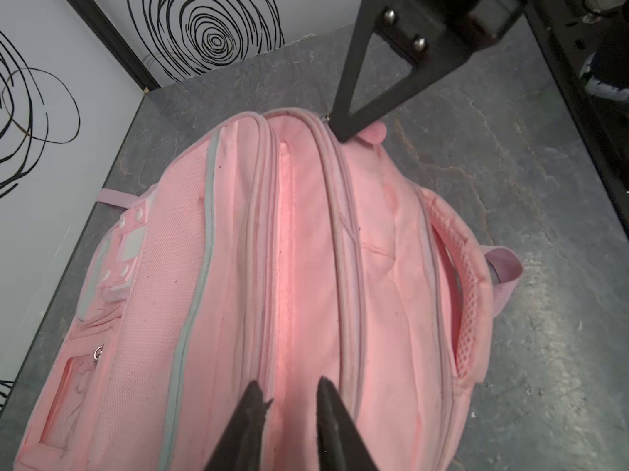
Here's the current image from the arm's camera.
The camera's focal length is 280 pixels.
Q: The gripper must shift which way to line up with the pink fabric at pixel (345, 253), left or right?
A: right
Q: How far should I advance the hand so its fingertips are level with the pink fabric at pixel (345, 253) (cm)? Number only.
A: 5.3
